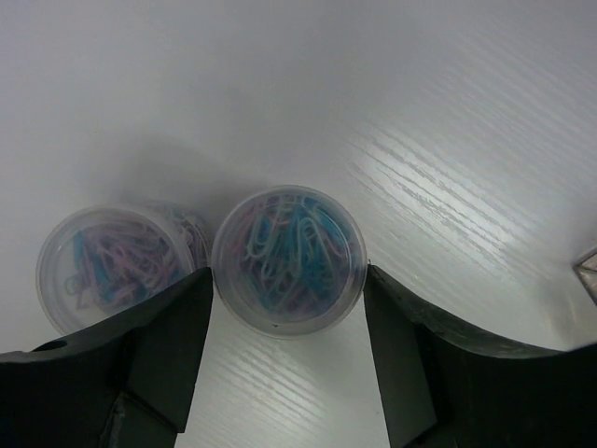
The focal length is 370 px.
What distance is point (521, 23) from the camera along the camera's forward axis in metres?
0.178

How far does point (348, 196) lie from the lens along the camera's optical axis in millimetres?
185

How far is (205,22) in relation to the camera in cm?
17.8

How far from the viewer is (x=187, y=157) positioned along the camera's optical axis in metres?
0.183

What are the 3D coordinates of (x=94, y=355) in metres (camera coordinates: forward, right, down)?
(0.066, -0.037, 0.023)

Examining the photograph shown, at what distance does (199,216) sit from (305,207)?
73mm

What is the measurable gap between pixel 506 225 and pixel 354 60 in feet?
0.371

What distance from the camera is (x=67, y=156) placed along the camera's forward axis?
183 mm

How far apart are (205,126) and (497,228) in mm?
156

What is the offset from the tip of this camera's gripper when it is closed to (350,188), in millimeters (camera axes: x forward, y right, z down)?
(35, 30, -38)

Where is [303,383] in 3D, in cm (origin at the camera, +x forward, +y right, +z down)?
(19.3, 0.2, 8.2)

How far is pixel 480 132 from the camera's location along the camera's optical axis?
7.19 inches

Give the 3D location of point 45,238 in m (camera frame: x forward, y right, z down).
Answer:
(0.187, -0.131, 0.006)

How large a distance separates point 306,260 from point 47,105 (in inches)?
6.07

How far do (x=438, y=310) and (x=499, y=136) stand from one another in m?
0.126

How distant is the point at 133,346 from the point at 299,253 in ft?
0.224

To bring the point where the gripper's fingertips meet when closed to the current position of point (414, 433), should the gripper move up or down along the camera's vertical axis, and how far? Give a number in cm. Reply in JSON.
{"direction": "down", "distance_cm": 2.9}

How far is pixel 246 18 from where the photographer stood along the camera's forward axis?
0.178 meters

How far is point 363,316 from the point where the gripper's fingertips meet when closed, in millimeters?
62

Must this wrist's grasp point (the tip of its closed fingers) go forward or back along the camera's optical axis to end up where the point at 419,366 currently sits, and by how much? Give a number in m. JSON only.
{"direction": "back", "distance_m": 0.069}

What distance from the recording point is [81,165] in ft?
0.602

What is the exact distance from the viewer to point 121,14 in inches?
7.00
